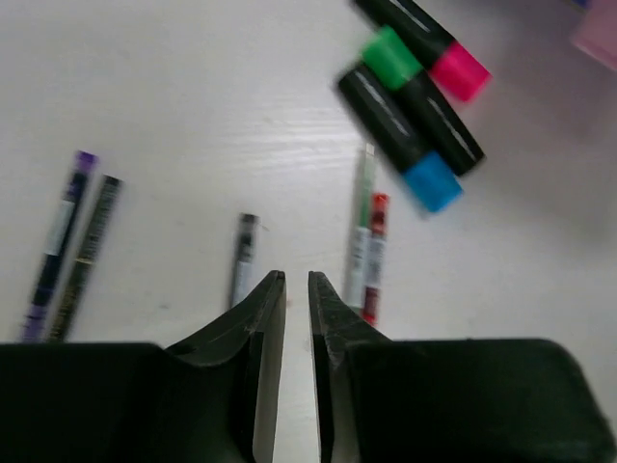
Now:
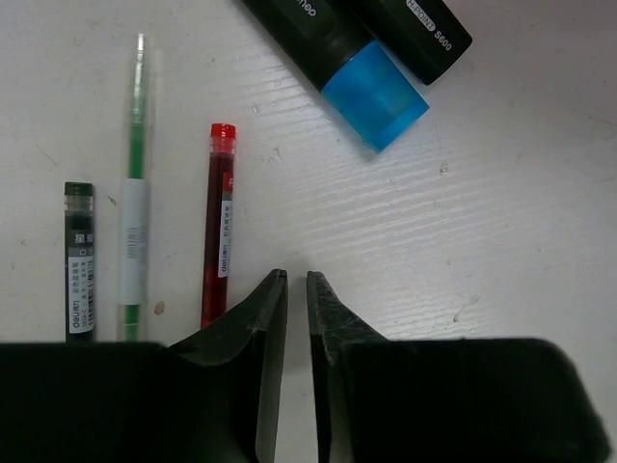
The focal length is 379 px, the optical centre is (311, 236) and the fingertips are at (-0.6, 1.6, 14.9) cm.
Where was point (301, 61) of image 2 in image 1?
[391, 156]
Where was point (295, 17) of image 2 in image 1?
[393, 132]
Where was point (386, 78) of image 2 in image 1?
[441, 173]
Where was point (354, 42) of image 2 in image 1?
[423, 150]
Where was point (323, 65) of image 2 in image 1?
[404, 160]
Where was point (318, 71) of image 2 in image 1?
[401, 163]
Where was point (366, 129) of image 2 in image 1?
[428, 201]
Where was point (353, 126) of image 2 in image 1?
[419, 198]
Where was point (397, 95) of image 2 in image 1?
[447, 183]
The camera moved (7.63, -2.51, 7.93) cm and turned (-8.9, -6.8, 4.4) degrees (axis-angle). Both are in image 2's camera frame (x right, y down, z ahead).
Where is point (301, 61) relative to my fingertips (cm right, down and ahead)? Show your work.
Match in image 1: (391, 156)
Lens distortion: small
With the camera's turn undone = (391, 156) rotated by (8.9, 6.8, -4.4) degrees = (435, 80)
Disparity in x = 435 − 301 = 134 px
Pixels from centre = 435 − 311 = 124 px
Depth = (focal length × move right − pixels from centre × move ahead) ÷ disparity = (379 × 7.63 − 124 × 7.93) ÷ 134 = (2891.77 − 983.32) ÷ 134 = 1908.45 ÷ 134 = 14.2 cm
Right of the camera = (x − centre x) × depth ÷ focal length = (301 − 311) × 14.2 ÷ 379 = -0.4 cm
Down from the camera = (y − centre y) × depth ÷ focal length = (61 − 236) × 14.2 ÷ 379 = -6.6 cm
Offset = (right, down, depth) − fingertips = (-0.4, -6.6, 14.2) − (-0.6, 1.6, 14.9) = (0.2, -8.2, -0.7) cm
Would closing now pinch that exact spot? no
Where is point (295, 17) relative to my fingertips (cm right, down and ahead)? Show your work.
Match in image 1: (393, 132)
Lens distortion: small
With the camera's turn undone = (393, 132) rotated by (8.9, 6.8, -4.4) degrees = (437, 52)
Disparity in x = 437 − 295 = 142 px
Pixels from centre = 437 − 311 = 126 px
Depth = (focal length × move right − pixels from centre × move ahead) ÷ disparity = (379 × 7.63 − 126 × 7.93) ÷ 142 = (2891.77 − 999.18) ÷ 142 = 1892.59 ÷ 142 = 13.3 cm
Right of the camera = (x − centre x) × depth ÷ focal length = (295 − 311) × 13.3 ÷ 379 = -0.6 cm
Down from the camera = (y − centre y) × depth ÷ focal length = (17 − 236) × 13.3 ÷ 379 = -7.7 cm
Offset = (right, down, depth) − fingertips = (-0.6, -7.7, 13.3) − (-0.6, 1.6, 14.9) = (0.0, -9.3, -1.6) cm
Would closing now pinch that exact spot? no
